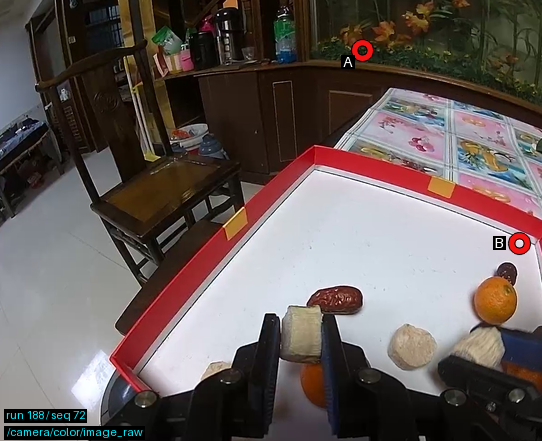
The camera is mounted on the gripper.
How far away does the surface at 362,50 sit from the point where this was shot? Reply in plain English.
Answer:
Around 1164 mm.
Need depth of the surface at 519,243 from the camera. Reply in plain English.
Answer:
Roughly 190 mm.
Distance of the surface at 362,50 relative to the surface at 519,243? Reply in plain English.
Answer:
It comes to 1318 mm.
